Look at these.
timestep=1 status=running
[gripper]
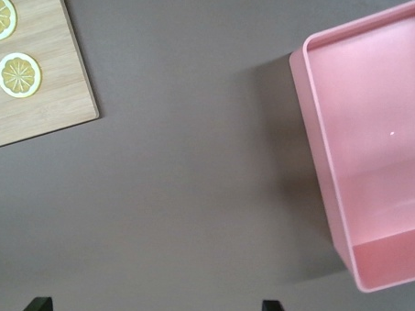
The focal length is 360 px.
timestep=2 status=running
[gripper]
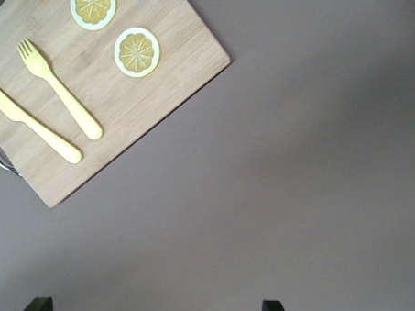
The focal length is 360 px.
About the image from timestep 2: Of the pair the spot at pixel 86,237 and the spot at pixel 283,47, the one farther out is the spot at pixel 86,237.
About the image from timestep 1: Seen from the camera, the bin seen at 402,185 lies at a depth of 53 centimeters.
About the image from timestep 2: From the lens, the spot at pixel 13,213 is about 53 centimeters away.
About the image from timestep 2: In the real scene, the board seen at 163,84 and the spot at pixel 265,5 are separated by 15 centimeters, point to point.
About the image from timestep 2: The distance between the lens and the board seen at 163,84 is 46 centimeters.
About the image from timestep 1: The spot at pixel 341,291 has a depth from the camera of 56 centimeters.
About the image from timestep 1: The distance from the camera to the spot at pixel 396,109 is 51 centimeters.
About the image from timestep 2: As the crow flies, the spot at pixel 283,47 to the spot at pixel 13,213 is 46 centimeters.
